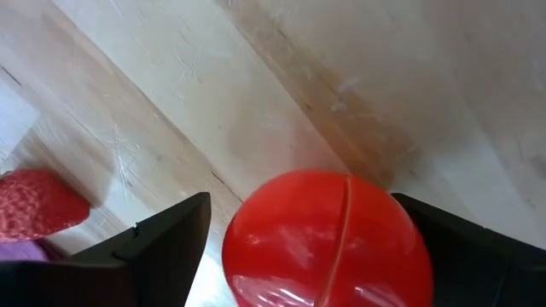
Query: How far ahead of the fingertips is the strawberry, measured along the gripper's pointing direction? Measure in meters.
Result: About 0.008 m
Query: Does the strawberry appear on the left or right relative to the tool tip?
Result: Left
Query: Is the red ball at (x=322, y=248) less than 0.02 m from where the fingers end? (Y/N)
Result: N
